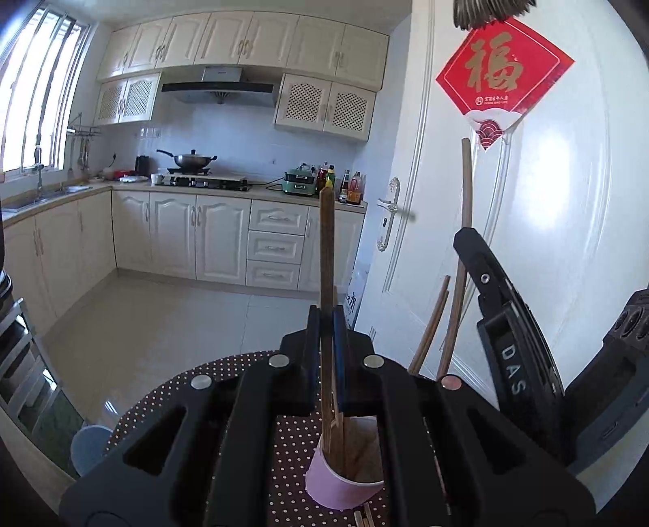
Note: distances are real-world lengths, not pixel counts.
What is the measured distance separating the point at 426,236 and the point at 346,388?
0.64 m

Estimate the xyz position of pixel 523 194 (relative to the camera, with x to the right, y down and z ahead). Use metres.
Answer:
(0.374, -0.107, 0.361)

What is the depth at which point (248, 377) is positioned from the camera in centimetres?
6.7

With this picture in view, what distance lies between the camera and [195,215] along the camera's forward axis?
1.57 m

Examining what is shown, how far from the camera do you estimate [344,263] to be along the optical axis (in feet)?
6.18

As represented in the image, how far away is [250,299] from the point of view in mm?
1788

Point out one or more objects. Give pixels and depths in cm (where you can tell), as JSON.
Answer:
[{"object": "dark brown chopstick", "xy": [325, 251]}, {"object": "white door", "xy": [548, 243]}, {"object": "red paper sign", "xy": [503, 73], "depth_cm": 33.9}, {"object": "pale blue stool", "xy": [89, 446]}, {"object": "pink cup", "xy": [341, 483]}, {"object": "brown dotted tablecloth", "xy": [175, 384]}]

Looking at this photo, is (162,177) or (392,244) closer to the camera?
(392,244)

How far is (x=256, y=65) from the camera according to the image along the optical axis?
4.669 feet

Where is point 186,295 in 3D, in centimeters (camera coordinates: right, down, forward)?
(-103.8, 32.8, 163.0)

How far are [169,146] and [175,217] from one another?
2.634 feet

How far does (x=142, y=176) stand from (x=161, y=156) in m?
0.27

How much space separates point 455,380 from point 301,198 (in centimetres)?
175.2

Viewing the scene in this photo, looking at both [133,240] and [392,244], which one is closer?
[392,244]

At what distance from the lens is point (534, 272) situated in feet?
1.11

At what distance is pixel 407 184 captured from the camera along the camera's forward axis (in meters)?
0.72

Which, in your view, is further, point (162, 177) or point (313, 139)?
point (313, 139)

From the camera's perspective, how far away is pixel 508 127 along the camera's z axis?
367 millimetres
